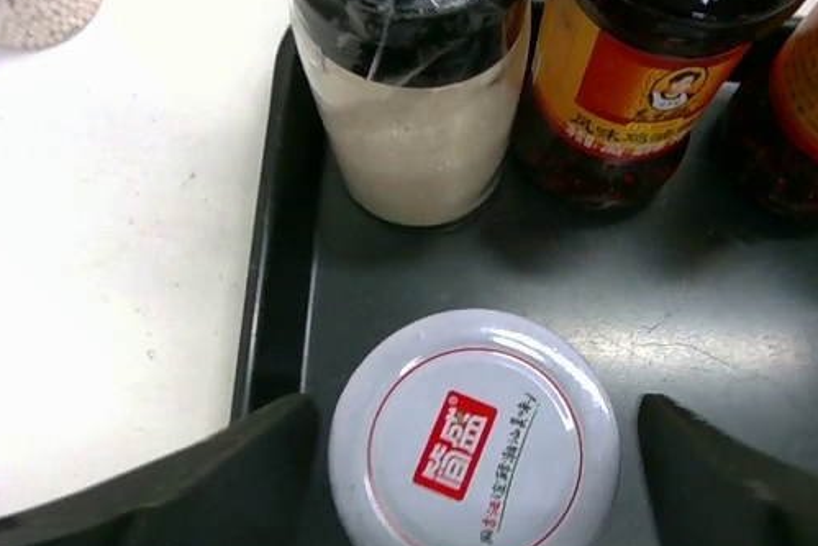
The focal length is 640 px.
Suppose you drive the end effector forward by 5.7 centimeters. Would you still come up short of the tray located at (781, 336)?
yes
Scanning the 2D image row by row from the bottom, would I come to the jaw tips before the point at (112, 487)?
No.
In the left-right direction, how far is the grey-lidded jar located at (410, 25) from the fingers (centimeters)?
About 1.4 centimeters to the left, I think.
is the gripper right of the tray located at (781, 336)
no
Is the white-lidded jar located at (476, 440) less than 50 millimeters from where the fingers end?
yes
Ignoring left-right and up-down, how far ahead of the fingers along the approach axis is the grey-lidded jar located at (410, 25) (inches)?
Close to 2.3 inches.
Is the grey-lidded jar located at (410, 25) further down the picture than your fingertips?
No.
